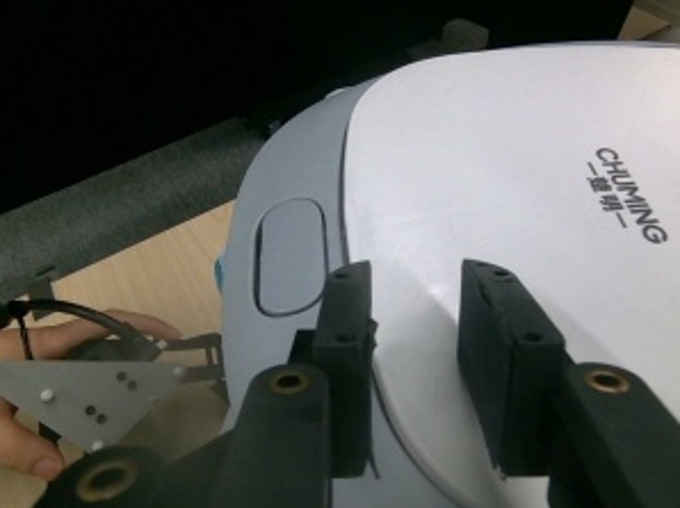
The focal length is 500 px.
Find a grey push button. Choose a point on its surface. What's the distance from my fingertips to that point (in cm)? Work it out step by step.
Where the fingertips would meet: pixel (412, 301), depth ≈ 11.2 cm
Grey push button: pixel (290, 244), depth ≈ 14.2 cm
Ahead = object depth − fingertip depth = 14.2 − 11.2 = 3.0 cm
Right of the fingertips ≈ -3.2 cm
Down from the fingertips ≈ -1.5 cm
Straight-line distance = √(ahead² + right² + down²) = √(3.0² + (-3.2)² + (-1.5)²) = 4.6 cm
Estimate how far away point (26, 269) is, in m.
1.382
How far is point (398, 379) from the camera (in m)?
0.110
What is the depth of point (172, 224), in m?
1.455
